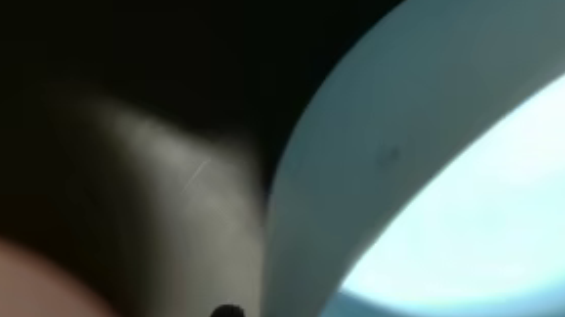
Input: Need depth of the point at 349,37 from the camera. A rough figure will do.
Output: The distance from the camera to the point at 349,37 is 115 mm.
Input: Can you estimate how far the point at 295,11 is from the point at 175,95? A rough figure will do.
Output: The direct distance between the point at 175,95 and the point at 295,11 works out to 26 mm.
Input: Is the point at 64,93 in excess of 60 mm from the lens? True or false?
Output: True
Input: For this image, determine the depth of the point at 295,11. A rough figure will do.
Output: As far as I can tell, the point at 295,11 is 111 mm from the camera.
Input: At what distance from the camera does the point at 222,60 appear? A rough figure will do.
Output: The camera is separated from the point at 222,60 by 113 mm.
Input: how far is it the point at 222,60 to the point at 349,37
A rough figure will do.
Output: distance from the point at 222,60 to the point at 349,37 is roughly 22 mm
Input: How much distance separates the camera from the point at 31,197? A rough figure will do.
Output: The camera is separated from the point at 31,197 by 122 mm.
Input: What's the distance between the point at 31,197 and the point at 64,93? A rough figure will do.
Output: The 3D distance between the point at 31,197 and the point at 64,93 comes to 23 mm.
